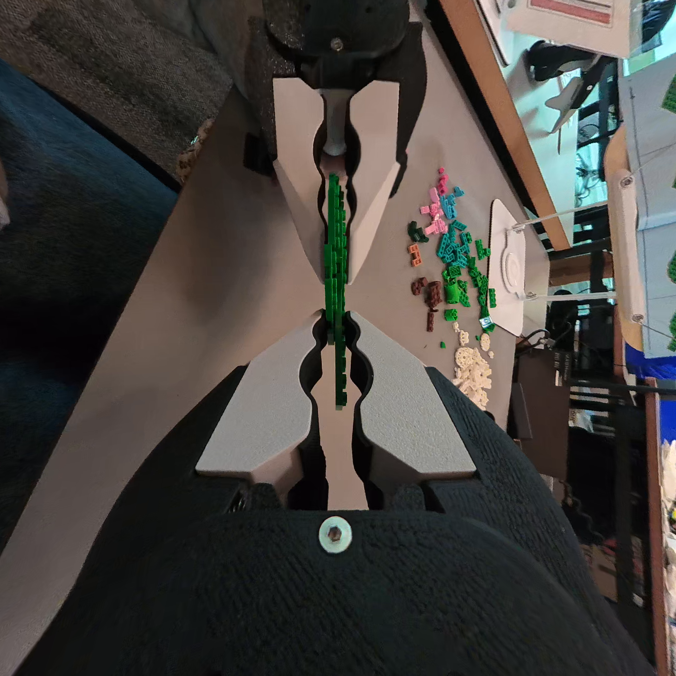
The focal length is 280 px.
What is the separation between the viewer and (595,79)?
499 mm

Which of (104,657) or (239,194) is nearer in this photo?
(104,657)

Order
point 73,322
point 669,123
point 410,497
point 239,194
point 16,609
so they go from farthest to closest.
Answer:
point 669,123 → point 73,322 → point 239,194 → point 16,609 → point 410,497

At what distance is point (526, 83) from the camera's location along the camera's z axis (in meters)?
0.489

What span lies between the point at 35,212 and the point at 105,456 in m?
0.214

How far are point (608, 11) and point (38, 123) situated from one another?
2.396 feet

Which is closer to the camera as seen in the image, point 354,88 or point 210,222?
point 354,88

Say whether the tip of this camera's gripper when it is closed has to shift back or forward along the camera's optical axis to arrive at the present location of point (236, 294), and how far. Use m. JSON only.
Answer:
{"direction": "forward", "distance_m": 0.045}

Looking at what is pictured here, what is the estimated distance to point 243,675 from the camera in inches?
1.44

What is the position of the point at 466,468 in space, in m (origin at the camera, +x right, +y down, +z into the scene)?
(0.029, 0.030, 0.065)

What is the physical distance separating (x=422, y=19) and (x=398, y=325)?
407mm

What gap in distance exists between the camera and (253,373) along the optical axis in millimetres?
93

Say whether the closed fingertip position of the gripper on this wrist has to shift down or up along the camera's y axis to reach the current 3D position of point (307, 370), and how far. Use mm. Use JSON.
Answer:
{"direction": "down", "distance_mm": 25}

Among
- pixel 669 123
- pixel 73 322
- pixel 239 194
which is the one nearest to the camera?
pixel 239 194

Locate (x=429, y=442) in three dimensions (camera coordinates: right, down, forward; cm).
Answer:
(2.3, 2.6, 7.1)

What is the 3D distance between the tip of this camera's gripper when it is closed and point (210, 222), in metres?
0.111

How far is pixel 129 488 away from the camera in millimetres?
61

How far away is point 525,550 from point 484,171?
578mm

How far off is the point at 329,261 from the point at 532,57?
68.3cm

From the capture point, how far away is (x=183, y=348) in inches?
6.90

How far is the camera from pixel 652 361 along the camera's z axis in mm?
1376

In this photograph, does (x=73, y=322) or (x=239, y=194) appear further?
(x=73, y=322)

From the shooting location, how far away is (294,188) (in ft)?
0.462

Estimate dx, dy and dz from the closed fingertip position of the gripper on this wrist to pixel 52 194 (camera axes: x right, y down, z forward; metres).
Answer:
(-0.231, -0.103, 0.077)

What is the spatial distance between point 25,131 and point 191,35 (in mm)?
151

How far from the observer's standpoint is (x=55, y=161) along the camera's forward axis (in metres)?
0.230

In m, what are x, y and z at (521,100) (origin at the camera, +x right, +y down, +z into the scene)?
(0.305, -0.395, 0.471)
